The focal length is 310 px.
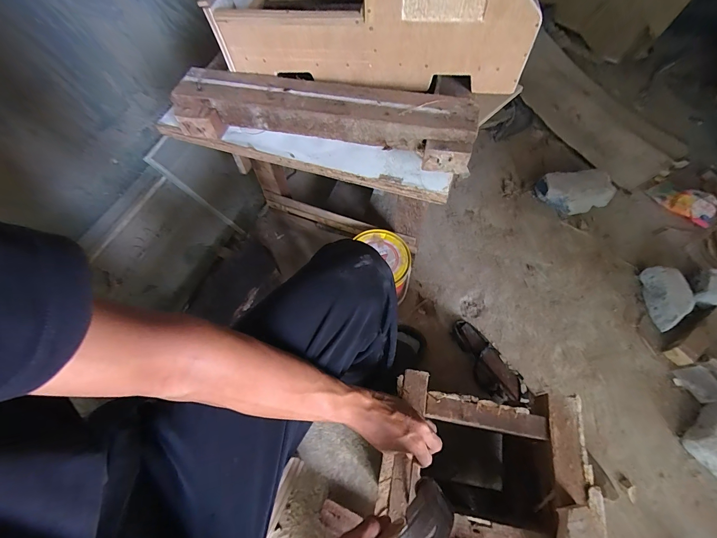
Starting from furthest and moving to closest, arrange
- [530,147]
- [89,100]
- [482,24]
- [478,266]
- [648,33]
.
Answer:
[648,33] → [530,147] → [478,266] → [89,100] → [482,24]

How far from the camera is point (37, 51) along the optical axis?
1.751ft

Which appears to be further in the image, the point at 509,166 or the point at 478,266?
the point at 509,166

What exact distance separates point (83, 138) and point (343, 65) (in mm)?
575

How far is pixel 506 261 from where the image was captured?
87.6 cm

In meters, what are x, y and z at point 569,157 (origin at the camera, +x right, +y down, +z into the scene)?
(0.652, -0.344, 0.970)

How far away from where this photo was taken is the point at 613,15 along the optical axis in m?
1.17

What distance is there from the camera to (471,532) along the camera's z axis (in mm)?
415

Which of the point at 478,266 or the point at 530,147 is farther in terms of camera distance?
the point at 530,147

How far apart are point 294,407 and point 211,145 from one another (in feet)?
1.35

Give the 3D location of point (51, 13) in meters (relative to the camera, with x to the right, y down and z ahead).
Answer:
(-0.521, -0.433, 0.533)

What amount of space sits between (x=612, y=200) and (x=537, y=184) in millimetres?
232

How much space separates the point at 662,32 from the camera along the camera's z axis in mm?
1152

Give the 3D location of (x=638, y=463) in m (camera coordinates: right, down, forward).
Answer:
(0.595, 0.413, 0.667)

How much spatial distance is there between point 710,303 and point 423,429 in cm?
88.2

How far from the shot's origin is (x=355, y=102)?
390 millimetres

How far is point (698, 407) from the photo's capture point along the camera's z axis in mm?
703

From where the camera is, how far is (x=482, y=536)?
1.354 ft

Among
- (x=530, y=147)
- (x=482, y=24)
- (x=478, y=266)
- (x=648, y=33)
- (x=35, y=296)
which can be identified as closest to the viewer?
(x=35, y=296)

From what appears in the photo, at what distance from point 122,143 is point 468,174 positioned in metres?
0.90

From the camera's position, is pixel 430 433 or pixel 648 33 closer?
pixel 430 433

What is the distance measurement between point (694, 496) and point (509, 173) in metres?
0.88

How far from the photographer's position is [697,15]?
1.10 metres
